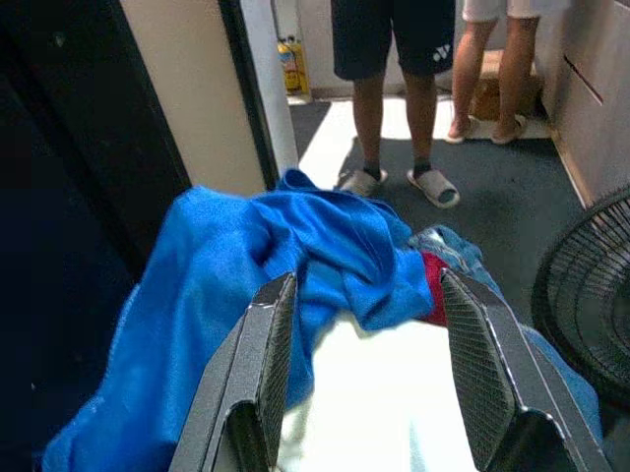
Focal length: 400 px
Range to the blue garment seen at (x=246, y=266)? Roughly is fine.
I'd estimate 19 cm.
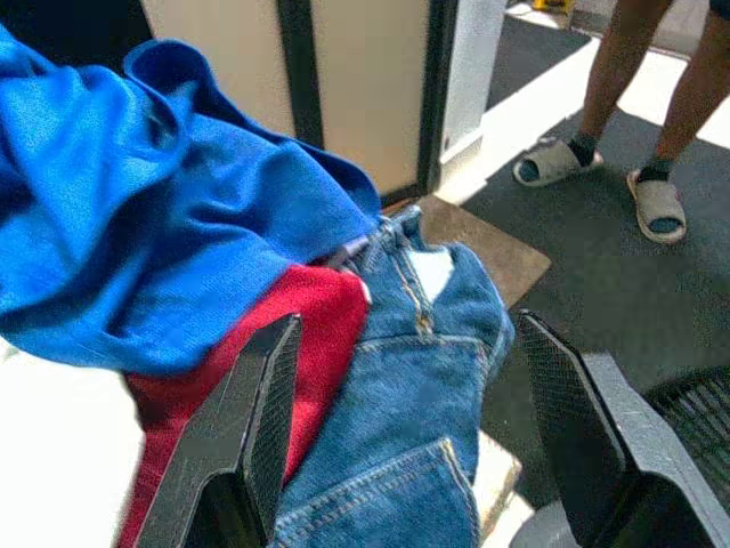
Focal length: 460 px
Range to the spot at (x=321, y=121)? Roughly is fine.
I'd estimate 85 cm.
